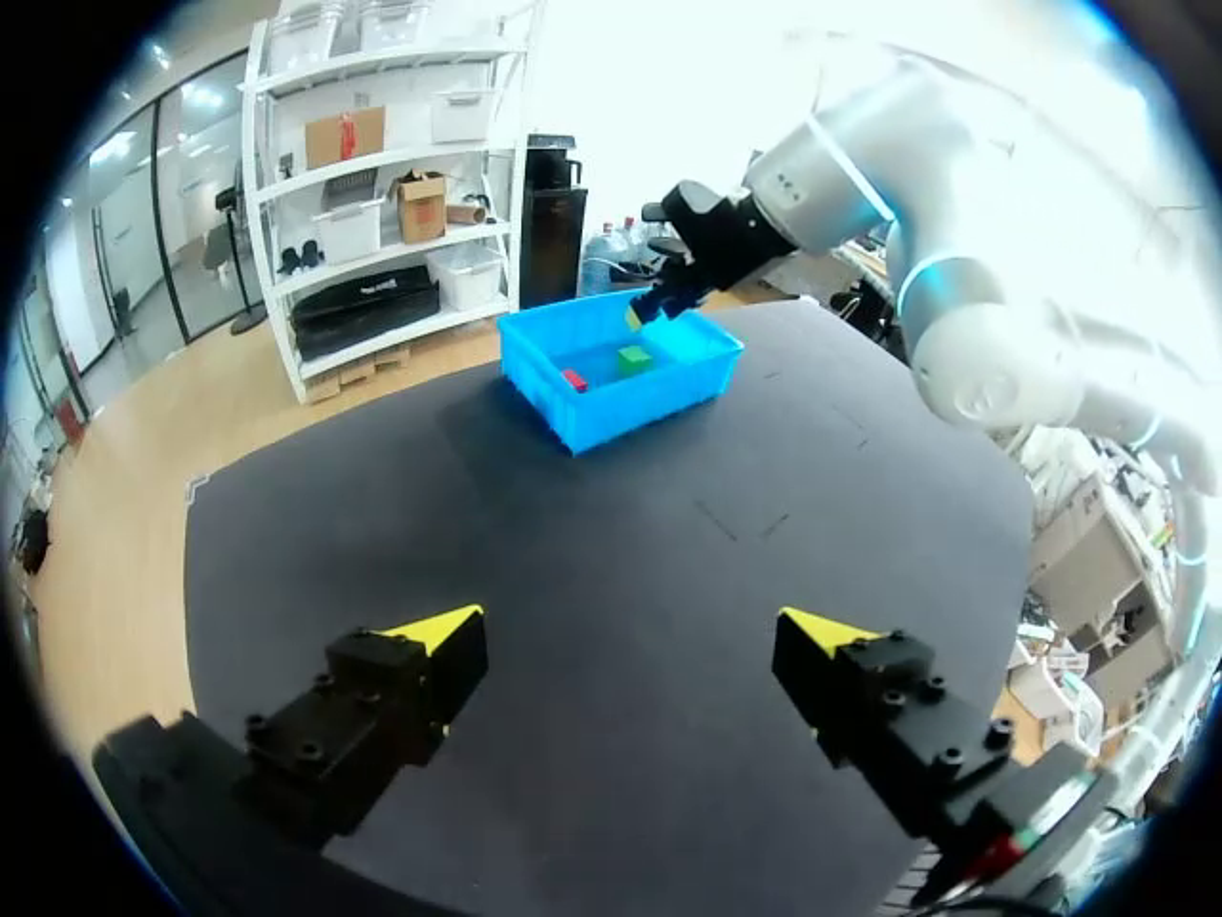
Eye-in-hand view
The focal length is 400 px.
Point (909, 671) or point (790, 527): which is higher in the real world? point (909, 671)
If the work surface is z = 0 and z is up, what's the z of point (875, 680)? 20.5 centimeters
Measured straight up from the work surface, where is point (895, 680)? 20.6 centimeters
